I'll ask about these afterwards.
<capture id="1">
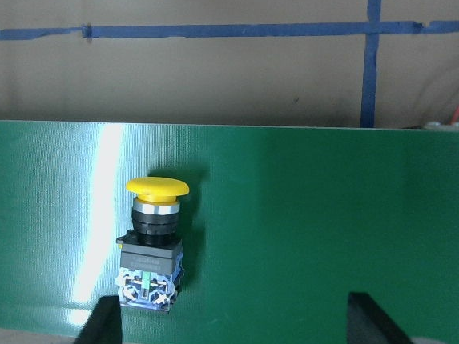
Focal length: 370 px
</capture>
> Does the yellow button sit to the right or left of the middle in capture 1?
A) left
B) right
A) left
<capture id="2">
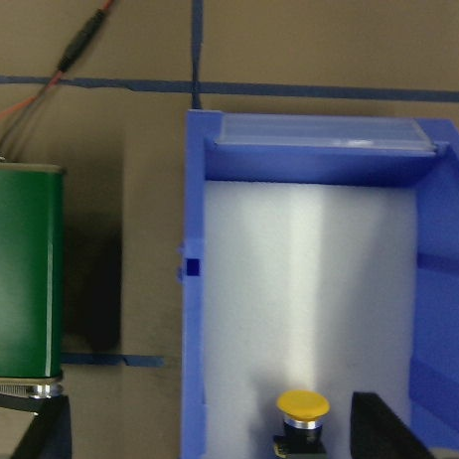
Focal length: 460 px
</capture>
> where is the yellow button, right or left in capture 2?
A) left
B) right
B) right
